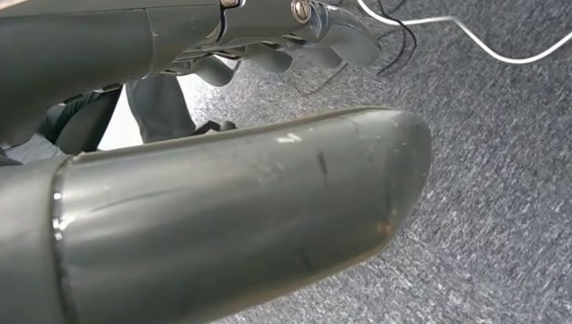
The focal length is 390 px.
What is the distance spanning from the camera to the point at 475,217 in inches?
24.38

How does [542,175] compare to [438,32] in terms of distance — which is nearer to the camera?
[542,175]

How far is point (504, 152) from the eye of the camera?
2.105 ft

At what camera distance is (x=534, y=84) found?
0.67 metres

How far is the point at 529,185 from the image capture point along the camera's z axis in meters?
0.59

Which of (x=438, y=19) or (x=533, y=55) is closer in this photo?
(x=533, y=55)

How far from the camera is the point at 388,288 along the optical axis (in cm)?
65.4

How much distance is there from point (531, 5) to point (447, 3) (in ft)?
0.61

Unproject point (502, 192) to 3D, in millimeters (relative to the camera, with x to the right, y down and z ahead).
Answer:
(331, 47, 613)

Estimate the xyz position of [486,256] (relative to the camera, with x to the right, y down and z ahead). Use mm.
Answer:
(291, 137, 583)

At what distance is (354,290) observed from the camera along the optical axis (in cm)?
69.0

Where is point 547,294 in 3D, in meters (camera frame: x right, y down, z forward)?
(0.335, 0.170, 0.518)

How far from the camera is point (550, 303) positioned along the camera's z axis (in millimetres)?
513

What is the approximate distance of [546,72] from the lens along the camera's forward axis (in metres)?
0.67

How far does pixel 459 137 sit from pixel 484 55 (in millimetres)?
185

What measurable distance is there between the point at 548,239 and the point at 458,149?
0.20 metres

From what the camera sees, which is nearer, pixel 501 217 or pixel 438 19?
pixel 501 217

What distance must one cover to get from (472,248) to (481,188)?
0.10 m

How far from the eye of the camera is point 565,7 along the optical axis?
707 mm

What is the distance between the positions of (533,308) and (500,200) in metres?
0.16

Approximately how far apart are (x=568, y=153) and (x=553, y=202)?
80 millimetres
